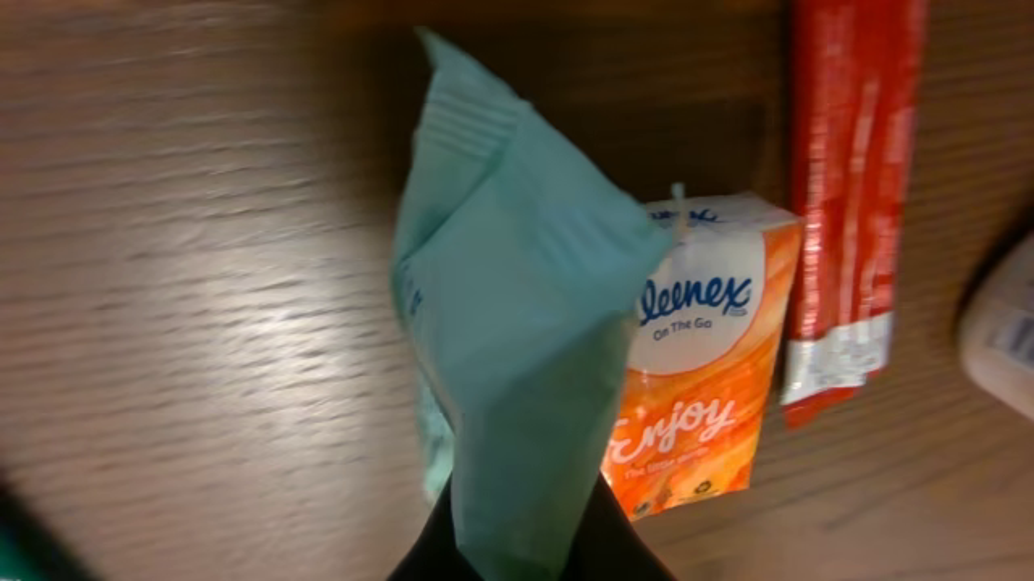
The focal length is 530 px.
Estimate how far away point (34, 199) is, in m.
0.095
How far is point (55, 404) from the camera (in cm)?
11.3
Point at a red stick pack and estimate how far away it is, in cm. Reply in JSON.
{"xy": [849, 194], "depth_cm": 11.8}
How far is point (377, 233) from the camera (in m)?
0.110
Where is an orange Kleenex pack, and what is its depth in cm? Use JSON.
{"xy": [711, 372], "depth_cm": 11.1}
